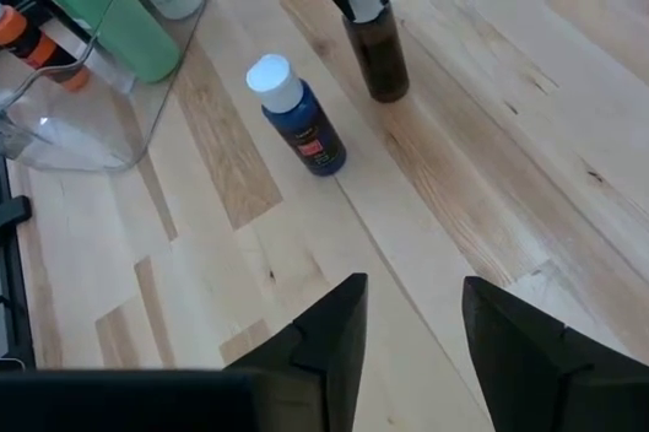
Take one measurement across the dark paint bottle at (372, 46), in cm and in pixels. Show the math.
True size ~ 3.2 cm
Edges: (355, 54), (399, 36)
Size in pixels = sqrt((399 - 355)**2 + (54 - 36)**2) = 48 px
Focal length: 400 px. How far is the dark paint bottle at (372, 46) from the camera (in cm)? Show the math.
Distance = focal length * true size / size in pixels = 400 * 3.2 / 48 = 26.7 cm
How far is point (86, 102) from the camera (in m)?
0.41
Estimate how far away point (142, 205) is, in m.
0.34
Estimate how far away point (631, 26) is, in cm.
29.7
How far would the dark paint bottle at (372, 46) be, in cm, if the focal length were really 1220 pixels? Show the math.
Distance = focal length * true size / size in pixels = 1220 * 3.2 / 48 = 81.3 cm
